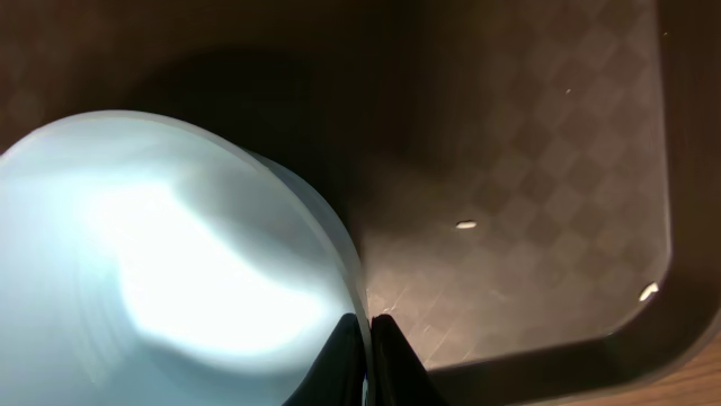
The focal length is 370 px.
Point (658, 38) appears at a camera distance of 12.5 centimeters.
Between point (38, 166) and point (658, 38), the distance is 19.5 centimeters.
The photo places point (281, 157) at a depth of 13.5 centimeters.
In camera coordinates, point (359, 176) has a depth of 13.6 centimeters.
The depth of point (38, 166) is 9.6 centimeters.
